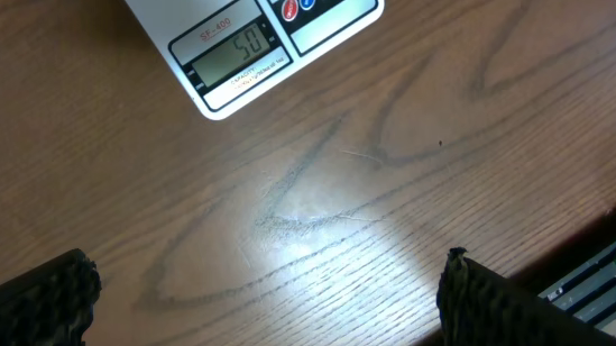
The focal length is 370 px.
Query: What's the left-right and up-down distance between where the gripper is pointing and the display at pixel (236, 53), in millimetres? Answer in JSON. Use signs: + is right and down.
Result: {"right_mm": -24, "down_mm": -21}
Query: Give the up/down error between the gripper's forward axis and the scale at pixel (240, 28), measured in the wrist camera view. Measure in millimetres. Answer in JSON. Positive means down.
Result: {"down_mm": -37}
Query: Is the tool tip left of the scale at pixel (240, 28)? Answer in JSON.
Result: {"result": false}
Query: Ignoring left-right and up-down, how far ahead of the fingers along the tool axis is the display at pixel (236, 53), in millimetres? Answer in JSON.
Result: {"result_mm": 180}
